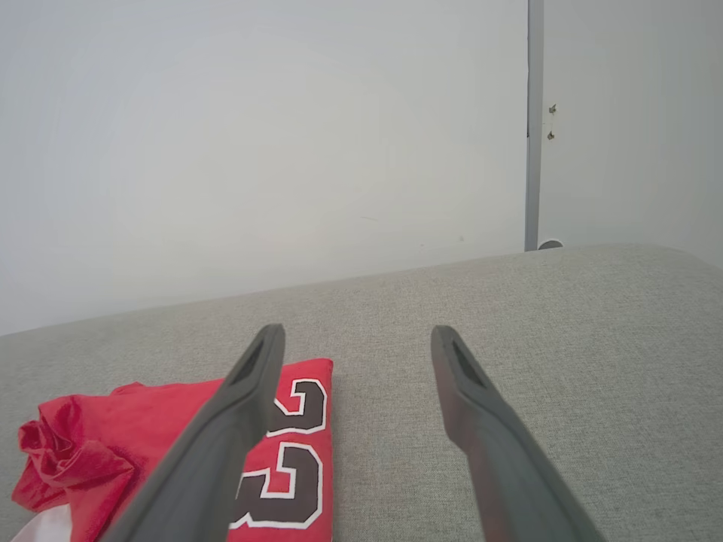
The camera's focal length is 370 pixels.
(1) Does the gap between the lens and point [165, 417] exceed 120 millimeters?
Solution: Yes.
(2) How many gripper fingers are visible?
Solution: There are two gripper fingers visible.
(3) Please tell me the depth of the garment at [143, 420] as seen from the camera. Tell me briefly.
Solution: Around 242 millimeters.
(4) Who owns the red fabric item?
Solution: Can't tell from the photo.
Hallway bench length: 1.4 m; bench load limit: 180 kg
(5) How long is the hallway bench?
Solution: 1.4 m
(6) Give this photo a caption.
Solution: Red numbered garment on grey upholstery
